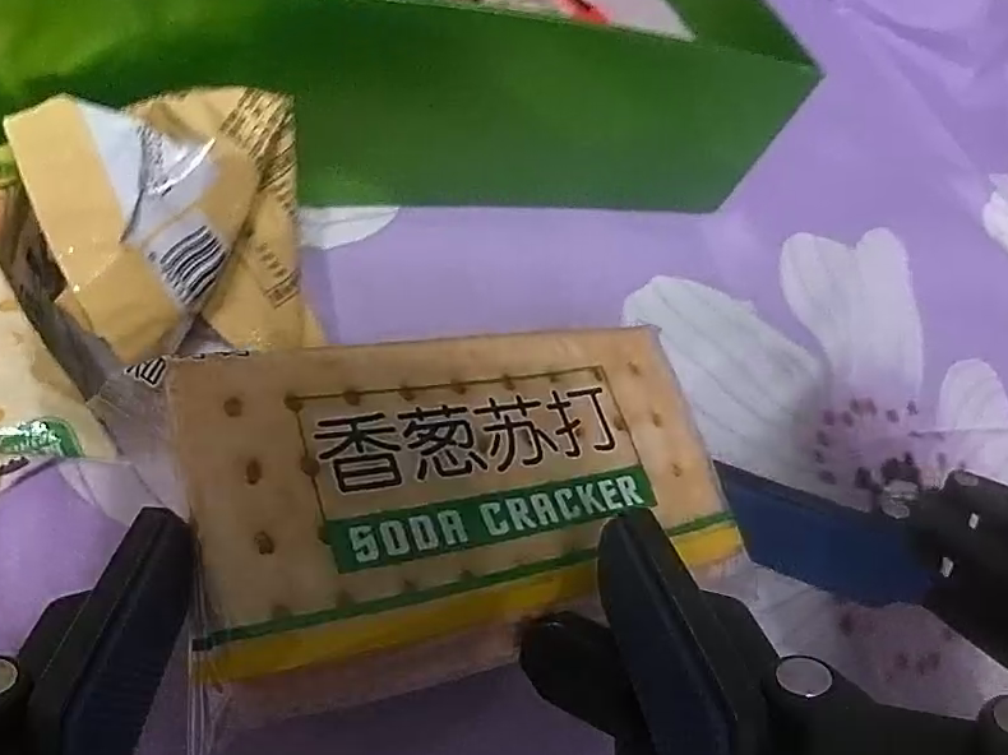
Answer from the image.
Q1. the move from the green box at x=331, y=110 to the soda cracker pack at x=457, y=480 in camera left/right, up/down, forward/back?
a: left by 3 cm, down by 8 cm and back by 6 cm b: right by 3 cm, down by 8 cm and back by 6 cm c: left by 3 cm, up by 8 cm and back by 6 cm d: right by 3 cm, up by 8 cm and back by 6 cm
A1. b

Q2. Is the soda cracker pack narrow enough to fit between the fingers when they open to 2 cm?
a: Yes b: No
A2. b

